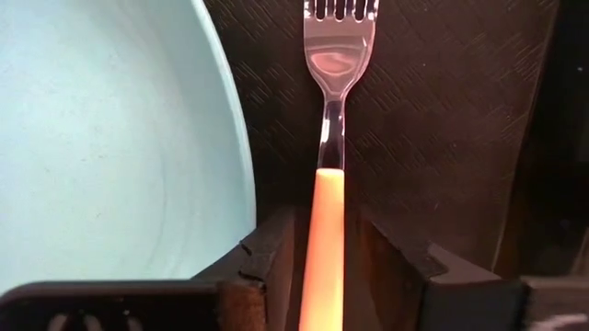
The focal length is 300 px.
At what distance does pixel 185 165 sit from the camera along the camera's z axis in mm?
114

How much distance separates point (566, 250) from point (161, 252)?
15.4 centimetres

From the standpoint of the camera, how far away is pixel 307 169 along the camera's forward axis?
0.387ft

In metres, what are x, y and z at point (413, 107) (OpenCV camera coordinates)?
(0.042, -0.022, 0.109)

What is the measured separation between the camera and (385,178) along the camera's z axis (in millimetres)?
117

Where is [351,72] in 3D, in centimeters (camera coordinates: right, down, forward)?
(1.8, -3.3, 10.4)

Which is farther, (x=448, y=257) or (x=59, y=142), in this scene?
(x=59, y=142)

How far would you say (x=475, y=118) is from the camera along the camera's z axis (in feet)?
0.358

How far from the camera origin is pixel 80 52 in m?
0.108

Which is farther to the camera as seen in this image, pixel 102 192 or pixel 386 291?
pixel 102 192

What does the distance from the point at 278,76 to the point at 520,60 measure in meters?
0.085

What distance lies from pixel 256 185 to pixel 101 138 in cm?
6.3

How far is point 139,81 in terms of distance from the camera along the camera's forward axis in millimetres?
109

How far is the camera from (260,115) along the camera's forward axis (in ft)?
0.373

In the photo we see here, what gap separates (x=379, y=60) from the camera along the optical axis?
10.6cm

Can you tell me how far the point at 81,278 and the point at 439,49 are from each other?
176 mm

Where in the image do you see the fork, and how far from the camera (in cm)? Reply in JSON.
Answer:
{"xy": [332, 146], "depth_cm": 11.1}

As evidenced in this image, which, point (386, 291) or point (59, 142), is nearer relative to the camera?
point (386, 291)
